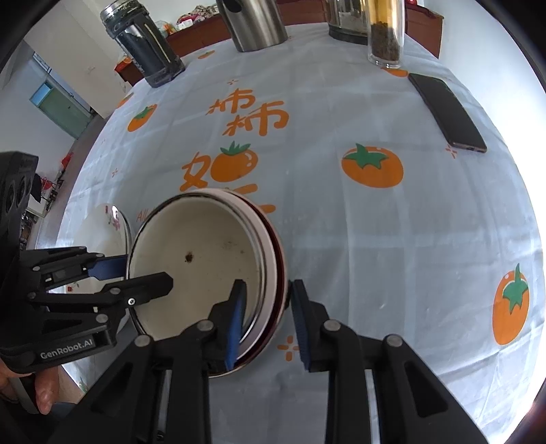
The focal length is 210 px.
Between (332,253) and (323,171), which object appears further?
(323,171)

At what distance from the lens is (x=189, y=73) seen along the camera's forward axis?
1.251 ft

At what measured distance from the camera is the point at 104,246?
22.4 cm

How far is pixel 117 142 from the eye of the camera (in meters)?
0.362

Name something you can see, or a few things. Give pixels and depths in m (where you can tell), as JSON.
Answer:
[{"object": "persimmon-print tablecloth", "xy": [375, 238], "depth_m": 0.156}, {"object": "dark jar", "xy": [144, 47]}, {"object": "steel kettle", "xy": [253, 24]}, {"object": "black phone", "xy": [446, 113]}]

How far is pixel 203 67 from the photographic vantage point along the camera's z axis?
0.374 m

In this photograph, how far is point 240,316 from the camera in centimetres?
9.3

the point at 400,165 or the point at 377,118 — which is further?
the point at 377,118

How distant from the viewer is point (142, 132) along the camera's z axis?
12.92 inches

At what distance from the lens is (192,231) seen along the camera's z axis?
15.2 centimetres

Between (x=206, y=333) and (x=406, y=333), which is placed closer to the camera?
(x=206, y=333)

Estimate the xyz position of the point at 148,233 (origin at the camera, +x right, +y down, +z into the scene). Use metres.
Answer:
(-0.087, -0.001, 0.137)

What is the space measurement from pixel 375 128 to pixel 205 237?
21.1cm

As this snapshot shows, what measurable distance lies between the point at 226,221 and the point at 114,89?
152.40 inches

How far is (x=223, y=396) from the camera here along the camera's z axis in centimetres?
14.3

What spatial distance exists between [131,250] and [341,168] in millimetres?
195

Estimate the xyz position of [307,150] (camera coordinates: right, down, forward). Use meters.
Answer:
(0.042, -0.087, 0.201)

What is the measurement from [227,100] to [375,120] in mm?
217
